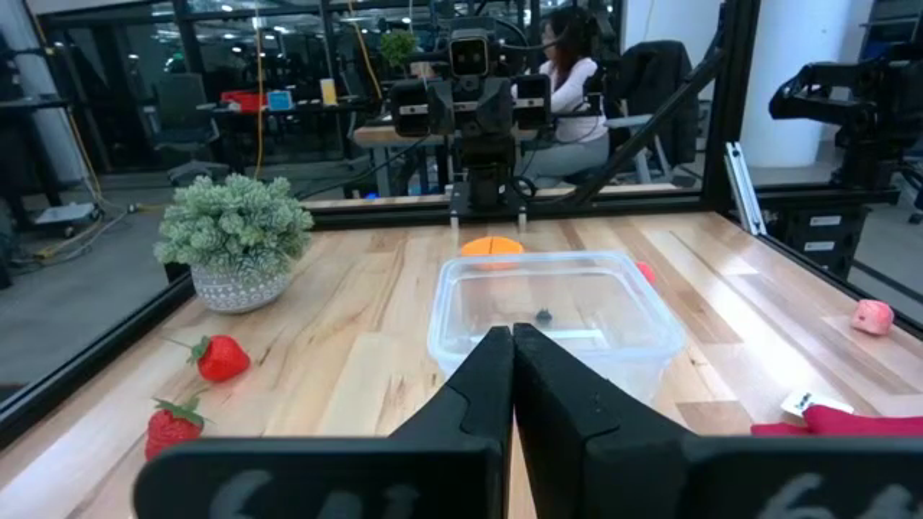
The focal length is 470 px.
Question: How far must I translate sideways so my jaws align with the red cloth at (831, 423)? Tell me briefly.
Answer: Looks like 8in to the right.

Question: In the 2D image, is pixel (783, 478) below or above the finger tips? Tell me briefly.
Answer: In the 2D image, pixel (783, 478) is below the finger tips.

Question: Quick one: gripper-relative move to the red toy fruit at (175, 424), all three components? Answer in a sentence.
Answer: I'd say 8in to the left, 6in down and 6in forward.

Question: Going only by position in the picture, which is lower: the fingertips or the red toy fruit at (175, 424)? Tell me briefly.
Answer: The red toy fruit at (175, 424) is lower in the picture.

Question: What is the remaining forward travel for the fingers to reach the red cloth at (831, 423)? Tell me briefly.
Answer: 5in in the pointing direction.

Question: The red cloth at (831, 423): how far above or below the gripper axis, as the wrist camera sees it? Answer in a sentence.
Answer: You need 5in down.

